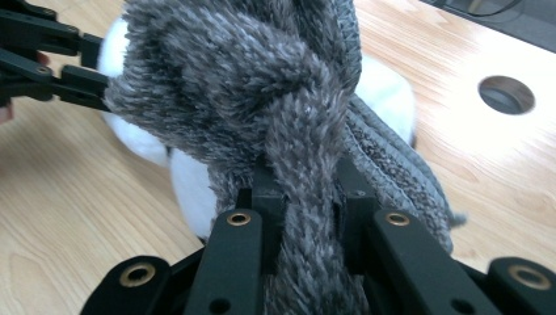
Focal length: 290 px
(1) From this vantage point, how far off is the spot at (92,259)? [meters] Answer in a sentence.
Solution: From the viewpoint of this photo, the spot at (92,259) is 0.213m away.
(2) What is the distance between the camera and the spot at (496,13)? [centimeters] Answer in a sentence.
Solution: The range from the camera to the spot at (496,13) is 124.9cm.
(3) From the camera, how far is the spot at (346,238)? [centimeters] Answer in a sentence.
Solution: The camera is separated from the spot at (346,238) by 7.6cm.
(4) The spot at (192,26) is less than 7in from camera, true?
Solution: yes
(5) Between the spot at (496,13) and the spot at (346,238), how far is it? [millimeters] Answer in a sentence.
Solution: The 3D distance between the spot at (346,238) and the spot at (496,13) comes to 1645mm.
